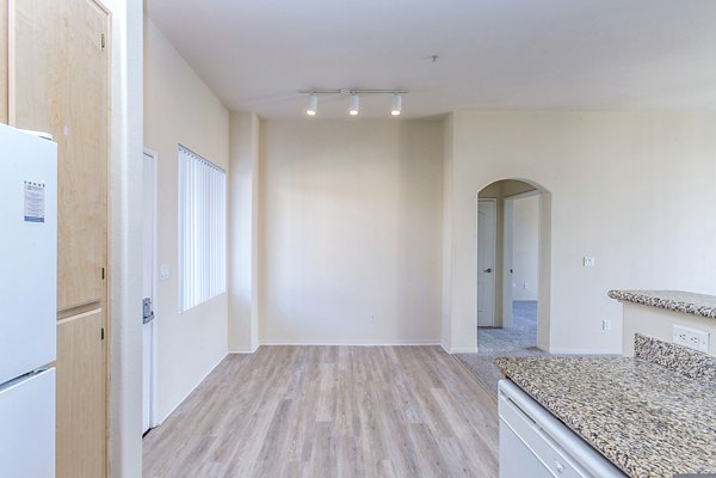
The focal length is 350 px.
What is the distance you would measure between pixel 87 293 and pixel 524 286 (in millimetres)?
8391

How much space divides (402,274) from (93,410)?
376 cm

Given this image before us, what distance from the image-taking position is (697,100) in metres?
3.96

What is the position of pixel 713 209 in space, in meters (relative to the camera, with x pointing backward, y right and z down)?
(-4.37, 4.44, -0.37)

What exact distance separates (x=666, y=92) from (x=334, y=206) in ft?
12.8

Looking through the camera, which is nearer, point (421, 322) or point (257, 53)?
point (257, 53)

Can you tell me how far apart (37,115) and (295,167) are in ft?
11.8

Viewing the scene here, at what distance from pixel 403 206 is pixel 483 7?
264 centimetres

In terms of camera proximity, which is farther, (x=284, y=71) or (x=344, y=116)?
(x=344, y=116)

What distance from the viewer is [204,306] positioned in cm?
358

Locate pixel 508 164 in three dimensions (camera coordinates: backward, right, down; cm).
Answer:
(-433, 187, -92)

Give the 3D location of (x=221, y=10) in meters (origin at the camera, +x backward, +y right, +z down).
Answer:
(-2.32, -0.91, -1.52)

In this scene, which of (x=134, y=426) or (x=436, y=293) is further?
(x=436, y=293)

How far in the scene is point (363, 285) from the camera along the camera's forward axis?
186 inches

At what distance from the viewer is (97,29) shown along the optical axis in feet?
4.59

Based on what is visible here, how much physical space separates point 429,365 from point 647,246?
310 cm

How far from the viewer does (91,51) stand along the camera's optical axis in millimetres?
1355

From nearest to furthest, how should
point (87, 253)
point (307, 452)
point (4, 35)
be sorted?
1. point (4, 35)
2. point (87, 253)
3. point (307, 452)

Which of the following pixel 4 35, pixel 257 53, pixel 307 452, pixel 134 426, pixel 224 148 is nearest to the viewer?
pixel 4 35

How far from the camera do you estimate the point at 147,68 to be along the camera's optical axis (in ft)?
8.16

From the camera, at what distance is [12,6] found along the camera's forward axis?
1.07 meters

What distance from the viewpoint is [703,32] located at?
8.54 ft

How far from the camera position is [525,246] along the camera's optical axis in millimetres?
8086
